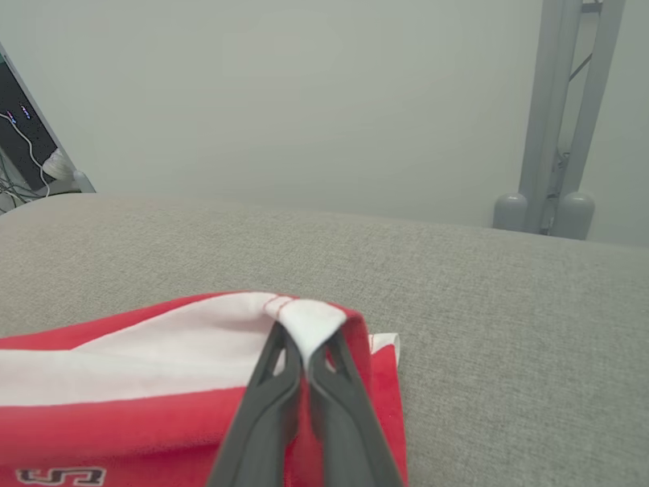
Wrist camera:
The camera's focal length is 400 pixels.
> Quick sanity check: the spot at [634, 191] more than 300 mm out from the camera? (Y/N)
Y
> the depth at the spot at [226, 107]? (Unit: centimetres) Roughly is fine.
Approx. 66 cm
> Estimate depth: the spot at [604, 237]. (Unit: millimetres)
Approx. 532 mm
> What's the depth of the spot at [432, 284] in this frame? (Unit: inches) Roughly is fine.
Approx. 9 in
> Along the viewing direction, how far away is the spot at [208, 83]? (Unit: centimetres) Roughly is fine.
Approx. 65 cm
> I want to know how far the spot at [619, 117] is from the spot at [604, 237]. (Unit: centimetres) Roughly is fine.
Approx. 16 cm
